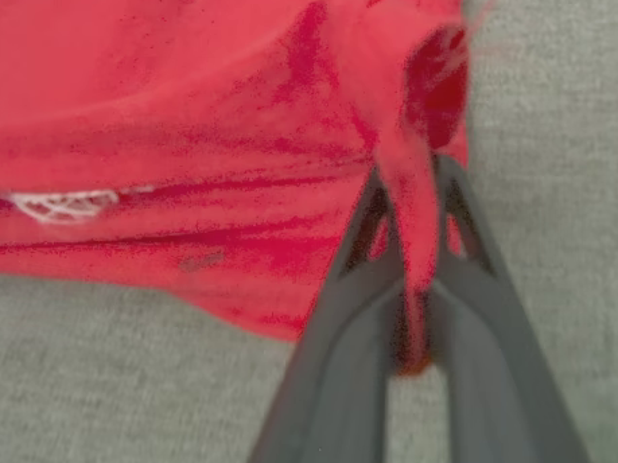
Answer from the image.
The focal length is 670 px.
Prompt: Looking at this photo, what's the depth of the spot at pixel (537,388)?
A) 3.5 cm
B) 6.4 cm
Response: B) 6.4 cm

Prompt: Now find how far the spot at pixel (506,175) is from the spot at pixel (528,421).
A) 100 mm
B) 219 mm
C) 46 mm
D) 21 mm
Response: A) 100 mm

